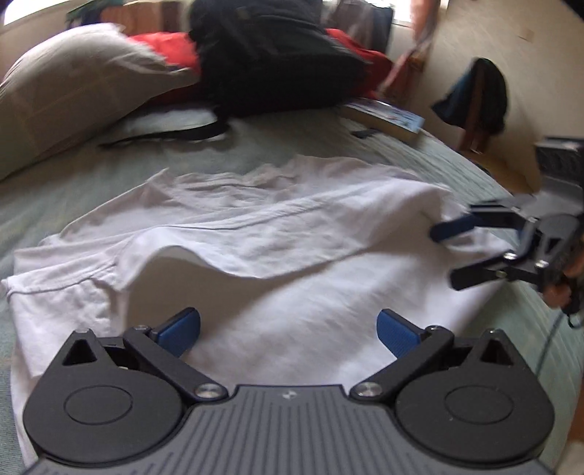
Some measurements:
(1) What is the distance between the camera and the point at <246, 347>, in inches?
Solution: Maybe 5.9 in.
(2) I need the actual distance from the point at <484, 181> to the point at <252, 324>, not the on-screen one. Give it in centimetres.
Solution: approx 62.6 cm
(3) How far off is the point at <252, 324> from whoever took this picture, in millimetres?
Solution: 160 mm.
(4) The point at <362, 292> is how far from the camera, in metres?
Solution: Approximately 0.191 m.
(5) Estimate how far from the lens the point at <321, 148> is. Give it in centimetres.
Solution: Depth: 39.0 cm.
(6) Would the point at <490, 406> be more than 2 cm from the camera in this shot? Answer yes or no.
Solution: yes
